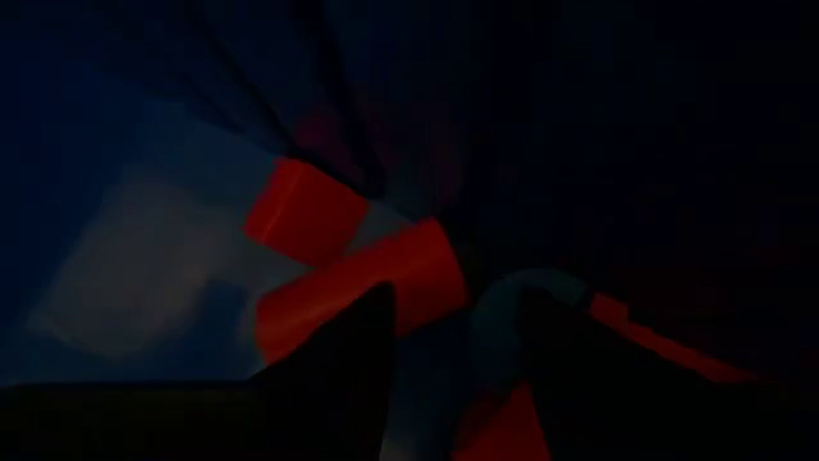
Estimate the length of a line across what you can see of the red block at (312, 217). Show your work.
Real span ~ 3.5 cm
Edge pixels: (263, 192), (350, 238)
Apparent span = sqrt((350 - 263)**2 + (238 - 192)**2) = 98 px
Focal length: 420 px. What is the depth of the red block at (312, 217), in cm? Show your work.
Distance = focal length * real span / apparent span = 420 * 3.5 / 98 = 15.0 cm
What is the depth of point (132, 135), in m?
0.173
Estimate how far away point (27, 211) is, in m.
0.166
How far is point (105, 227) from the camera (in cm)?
16.7
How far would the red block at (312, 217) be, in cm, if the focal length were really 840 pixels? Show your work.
Distance = focal length * real span / apparent span = 840 * 3.5 / 98 = 30.0 cm
